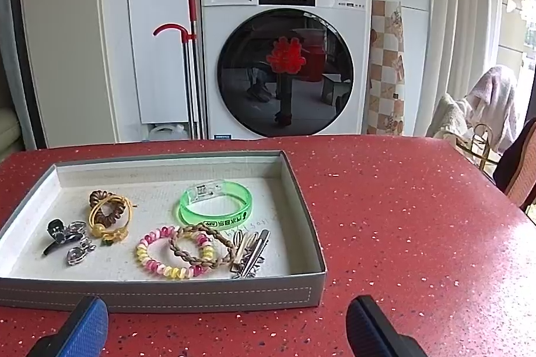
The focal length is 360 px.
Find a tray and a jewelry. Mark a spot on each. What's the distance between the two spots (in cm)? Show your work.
Tray: at (123, 288), depth ≈ 24.9 cm
Jewelry: at (207, 254), depth ≈ 30.9 cm
Offset in the image plane ≈ 6.1 cm
Depth offset = 30.9 - 24.9 = 6.0 cm
Total distance = √(offset in the image plane² + depth offset²) = √(6.1² + 6.0²) = 8.6 cm
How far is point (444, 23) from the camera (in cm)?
92.7
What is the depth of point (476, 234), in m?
0.324
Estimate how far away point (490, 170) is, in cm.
76.5
